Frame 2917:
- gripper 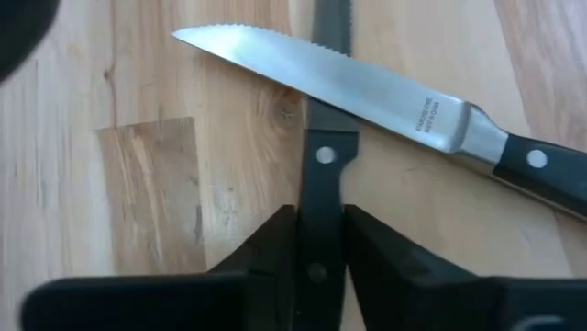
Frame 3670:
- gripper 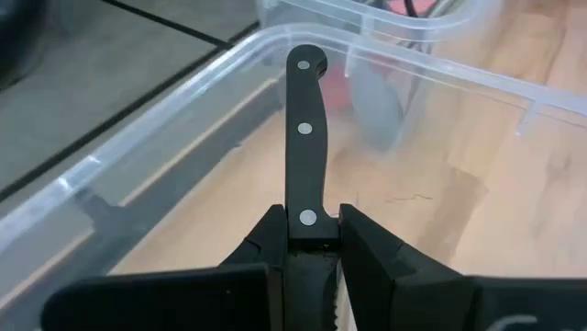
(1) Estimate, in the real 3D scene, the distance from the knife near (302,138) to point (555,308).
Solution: About 3.4 inches.
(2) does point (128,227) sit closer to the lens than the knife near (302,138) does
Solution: No.
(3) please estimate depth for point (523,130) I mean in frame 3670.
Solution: About 11.5 inches.
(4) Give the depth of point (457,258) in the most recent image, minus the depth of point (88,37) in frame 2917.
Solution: 4.5 inches.
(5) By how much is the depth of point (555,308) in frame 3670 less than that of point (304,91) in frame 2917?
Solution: 2.4 inches.
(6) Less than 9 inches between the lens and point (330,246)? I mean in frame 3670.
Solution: Yes.
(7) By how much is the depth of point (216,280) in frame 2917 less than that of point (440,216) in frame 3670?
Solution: 8.3 inches.
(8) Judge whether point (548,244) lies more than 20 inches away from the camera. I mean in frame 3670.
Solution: No.
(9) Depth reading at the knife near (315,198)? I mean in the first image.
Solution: About 3.8 inches.
